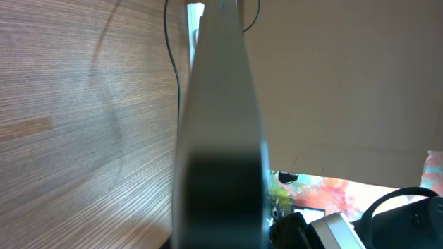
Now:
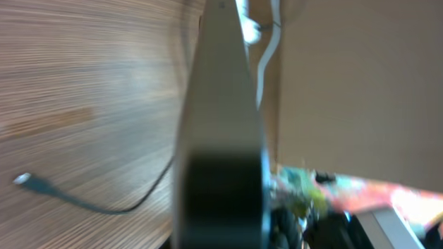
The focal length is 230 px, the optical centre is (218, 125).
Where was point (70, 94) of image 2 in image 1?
[27, 104]
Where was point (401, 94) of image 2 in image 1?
[345, 96]
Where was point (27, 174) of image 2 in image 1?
out of view
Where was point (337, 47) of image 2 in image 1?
[291, 54]
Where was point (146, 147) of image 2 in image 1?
[109, 155]
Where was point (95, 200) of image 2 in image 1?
[56, 211]
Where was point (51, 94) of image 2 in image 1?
[5, 104]
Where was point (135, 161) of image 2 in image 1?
[98, 168]
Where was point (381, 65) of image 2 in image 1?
[328, 71]
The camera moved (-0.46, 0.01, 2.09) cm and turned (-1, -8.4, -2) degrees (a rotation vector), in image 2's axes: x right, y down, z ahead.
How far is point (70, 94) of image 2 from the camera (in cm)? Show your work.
Same point in image 1: (27, 104)
Lens distortion: small
Corrected for the turn = (27, 104) rotated by (1, 8.4, 2) degrees = (79, 97)
Parallax in x = 79 − 70 = 9 px, too small to triangulate
Estimated depth ≈ 25.0 cm
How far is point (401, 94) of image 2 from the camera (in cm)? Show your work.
Same point in image 1: (345, 96)
Lens distortion: small
Corrected for the turn = (345, 96) rotated by (1, 8.4, 2) degrees = (395, 94)
Parallax in x = 395 − 401 = -6 px, too small to triangulate
Estimated depth ≈ 70.3 cm
